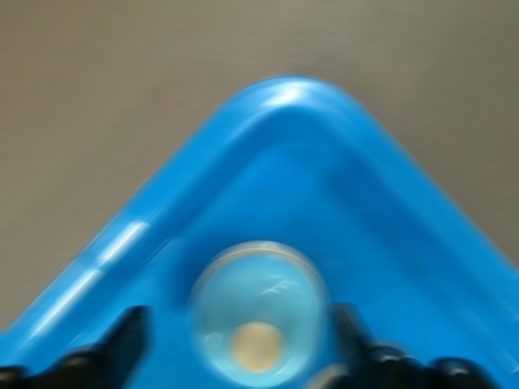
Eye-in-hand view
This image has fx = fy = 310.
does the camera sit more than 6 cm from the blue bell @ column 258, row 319 Yep
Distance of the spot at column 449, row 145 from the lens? The depth of the spot at column 449, row 145 is 15.6 cm.
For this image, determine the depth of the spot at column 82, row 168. The distance from the camera to the spot at column 82, row 168 is 16.1 cm.
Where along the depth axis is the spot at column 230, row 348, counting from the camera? The distance between the lens and the spot at column 230, row 348 is 12.1 cm.
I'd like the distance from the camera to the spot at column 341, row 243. The estimated depth of the spot at column 341, row 243 from the camera is 15.7 cm.
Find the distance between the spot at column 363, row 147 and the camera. The spot at column 363, row 147 is at a depth of 12.5 cm.
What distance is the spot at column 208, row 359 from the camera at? The spot at column 208, row 359 is at a depth of 13.1 cm.
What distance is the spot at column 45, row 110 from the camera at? From the viewpoint of this photo, the spot at column 45, row 110 is 15.9 cm away.
